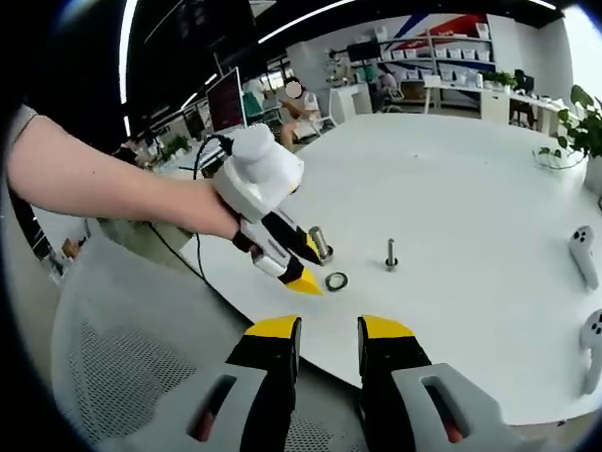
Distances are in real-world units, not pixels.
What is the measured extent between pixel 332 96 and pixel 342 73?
4.216 ft

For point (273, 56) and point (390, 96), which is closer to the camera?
point (390, 96)

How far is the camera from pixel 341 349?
23.3 cm

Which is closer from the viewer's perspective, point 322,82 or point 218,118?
point 218,118

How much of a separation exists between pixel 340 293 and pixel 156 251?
2.826m

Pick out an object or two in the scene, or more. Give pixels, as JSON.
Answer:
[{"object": "grey mesh chair", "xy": [115, 345]}, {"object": "small ring", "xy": [337, 282]}]

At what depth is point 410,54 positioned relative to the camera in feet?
11.238

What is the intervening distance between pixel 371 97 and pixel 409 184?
4373mm

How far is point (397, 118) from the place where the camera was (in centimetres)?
90.9

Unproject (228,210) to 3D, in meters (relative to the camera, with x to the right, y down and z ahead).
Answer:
(-0.074, -0.016, 0.206)

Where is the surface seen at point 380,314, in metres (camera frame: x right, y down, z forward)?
(0.104, 0.119, 0.251)

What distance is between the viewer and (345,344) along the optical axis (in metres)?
0.237

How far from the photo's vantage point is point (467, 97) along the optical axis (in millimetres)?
3019

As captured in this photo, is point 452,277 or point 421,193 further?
point 421,193

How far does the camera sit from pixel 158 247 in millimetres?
2368

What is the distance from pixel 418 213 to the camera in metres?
0.368

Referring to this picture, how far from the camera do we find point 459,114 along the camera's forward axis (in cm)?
303.3

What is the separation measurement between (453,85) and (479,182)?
2.806 metres
